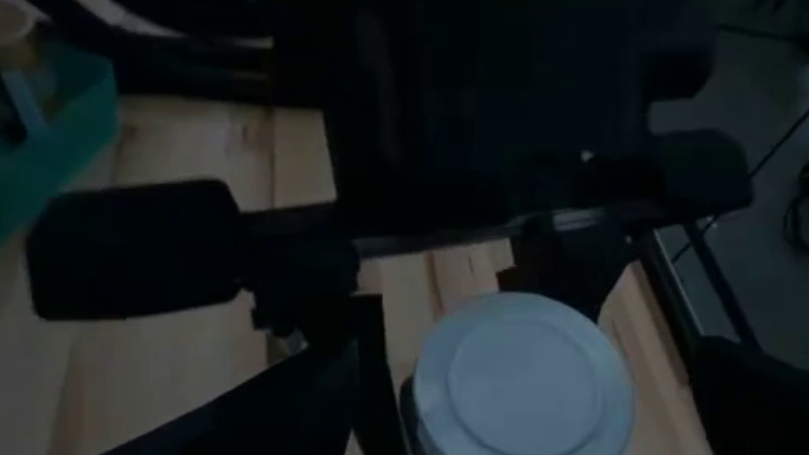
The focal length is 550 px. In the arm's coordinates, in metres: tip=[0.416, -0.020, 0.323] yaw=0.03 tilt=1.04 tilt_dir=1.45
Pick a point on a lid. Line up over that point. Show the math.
Lid: pixel (523, 398)
Going straight down, the gripper lands at: (522, 372)
Offset right in the picture ≈ 0.000 m
Offset up in the picture ≈ -0.006 m
Picture right, in the arm's axes = (cos(yaw), sin(yaw)) = (cos(0.03), sin(0.03)) = (1.000, 0.030)
Picture up, in the arm's axes = (-sin(yaw), cos(yaw)) = (-0.030, 1.000)
Move = offset right × picture right + offset up × picture up = 0.000 × (1.000, 0.030) + (-0.006) × (-0.030, 1.000) = (0.000, -0.006) m
New position = tip + move = (0.416, -0.020) + (0.000, -0.006) = (0.416, -0.026) m
Distance to move = √(0.000² + (-0.006)²) = 0.006 m
Lined up to begin with (within 0.02 m)? 0.006 < 0.02, so yes
